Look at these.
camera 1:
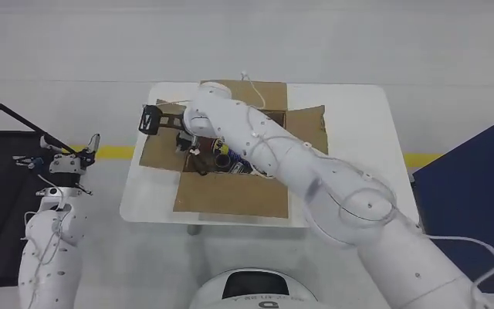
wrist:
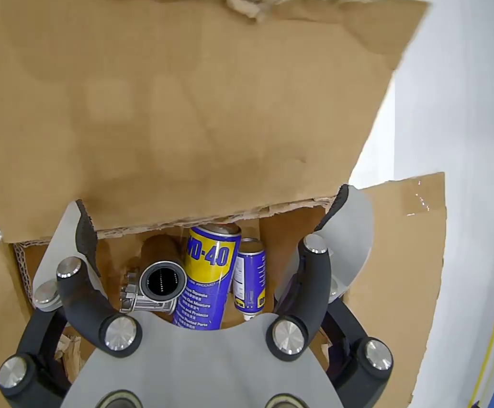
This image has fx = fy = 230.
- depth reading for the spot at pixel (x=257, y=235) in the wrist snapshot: 340 mm
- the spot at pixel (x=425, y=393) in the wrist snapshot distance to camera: 2151 mm
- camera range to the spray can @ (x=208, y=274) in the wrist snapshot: 268 mm
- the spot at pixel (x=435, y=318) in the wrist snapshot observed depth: 1896 mm
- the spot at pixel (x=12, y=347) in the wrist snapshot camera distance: 130 mm
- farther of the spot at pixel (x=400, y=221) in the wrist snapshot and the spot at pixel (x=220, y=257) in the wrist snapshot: the spot at pixel (x=220, y=257) in the wrist snapshot
